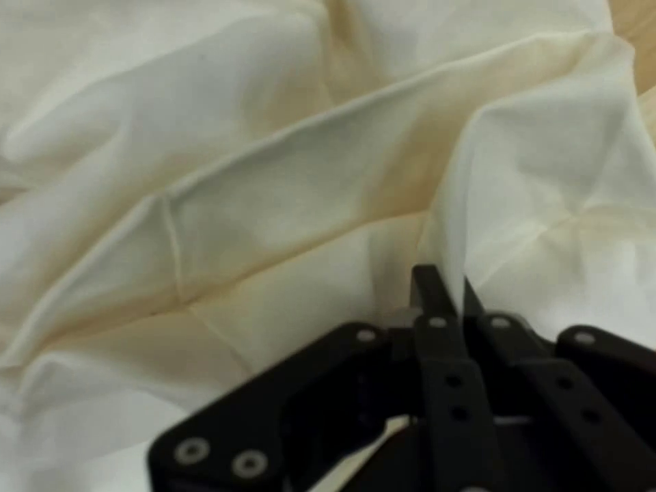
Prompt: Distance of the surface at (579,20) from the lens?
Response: 18.2cm

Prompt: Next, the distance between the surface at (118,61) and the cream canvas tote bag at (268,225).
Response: 7.6cm

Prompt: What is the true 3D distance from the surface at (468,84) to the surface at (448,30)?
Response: 2.0cm

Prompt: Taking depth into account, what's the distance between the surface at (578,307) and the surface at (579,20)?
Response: 10.8cm

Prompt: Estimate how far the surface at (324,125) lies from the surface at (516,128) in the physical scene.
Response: 6.9cm

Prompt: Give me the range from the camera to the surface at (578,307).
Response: 19.0cm

